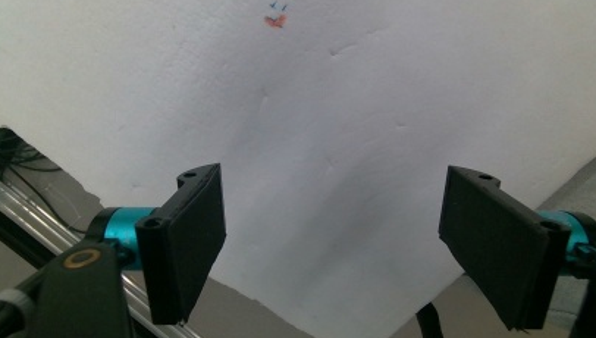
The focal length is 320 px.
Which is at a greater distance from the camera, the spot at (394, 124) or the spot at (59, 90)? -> spot at (59, 90)
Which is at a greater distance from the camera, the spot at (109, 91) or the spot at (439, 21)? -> spot at (109, 91)
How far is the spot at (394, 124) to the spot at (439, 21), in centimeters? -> 4.7
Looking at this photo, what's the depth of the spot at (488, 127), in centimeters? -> 14.1
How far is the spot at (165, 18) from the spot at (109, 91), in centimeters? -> 4.9
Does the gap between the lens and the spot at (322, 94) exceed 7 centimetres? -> yes
